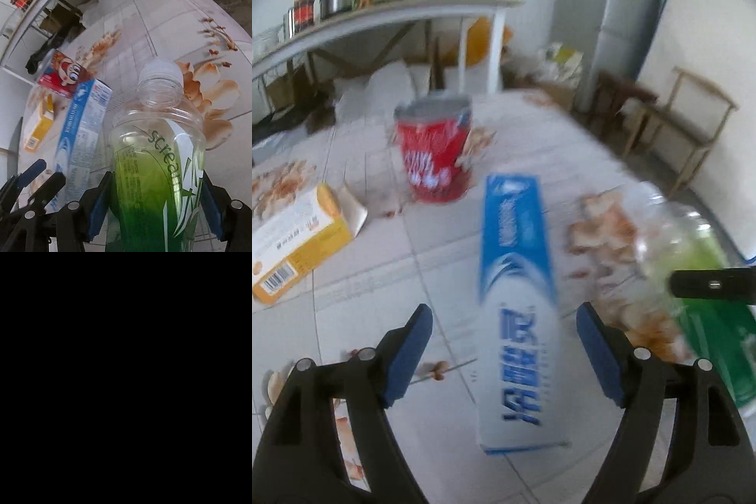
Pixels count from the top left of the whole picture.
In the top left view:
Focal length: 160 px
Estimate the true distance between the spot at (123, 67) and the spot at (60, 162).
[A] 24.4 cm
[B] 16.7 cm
B
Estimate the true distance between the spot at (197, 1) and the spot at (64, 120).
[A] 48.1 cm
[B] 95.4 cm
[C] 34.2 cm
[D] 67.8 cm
C
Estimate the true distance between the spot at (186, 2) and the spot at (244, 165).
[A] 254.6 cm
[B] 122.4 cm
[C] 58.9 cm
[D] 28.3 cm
D
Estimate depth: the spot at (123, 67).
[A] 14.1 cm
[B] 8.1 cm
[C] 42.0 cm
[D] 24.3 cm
D
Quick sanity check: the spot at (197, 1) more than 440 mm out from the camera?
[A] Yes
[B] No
B
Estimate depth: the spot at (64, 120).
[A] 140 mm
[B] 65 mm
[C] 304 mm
C
